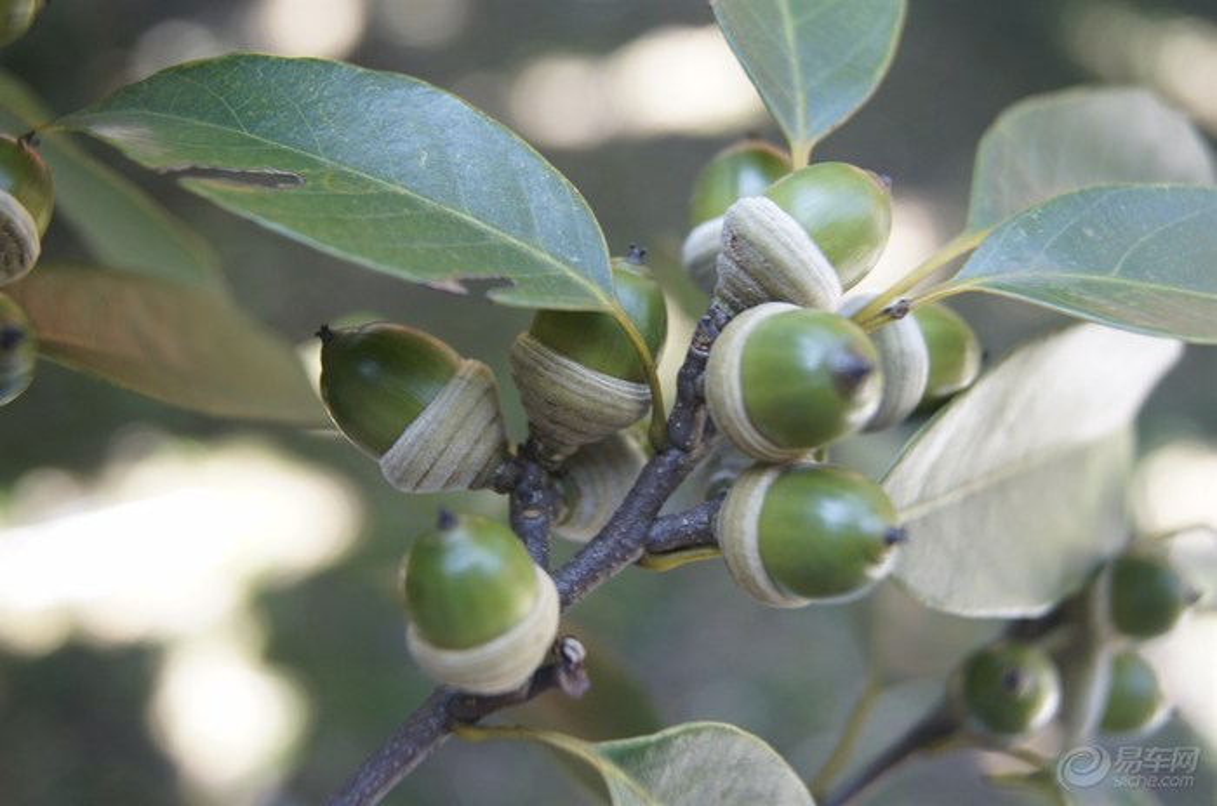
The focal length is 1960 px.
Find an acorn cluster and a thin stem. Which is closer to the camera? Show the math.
Acorn cluster: pixel (807, 367), depth ≈ 20.0 cm
Thin stem: pixel (917, 278), depth ≈ 22.3 cm
Compare the depths: 20.0 < 22.3
Closer: acorn cluster
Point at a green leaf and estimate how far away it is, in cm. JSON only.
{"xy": [367, 174], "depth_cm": 20.9}
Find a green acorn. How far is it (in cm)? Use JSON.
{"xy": [588, 367], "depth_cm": 21.3}
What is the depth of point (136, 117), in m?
0.215
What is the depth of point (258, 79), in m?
0.214
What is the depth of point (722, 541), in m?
0.210
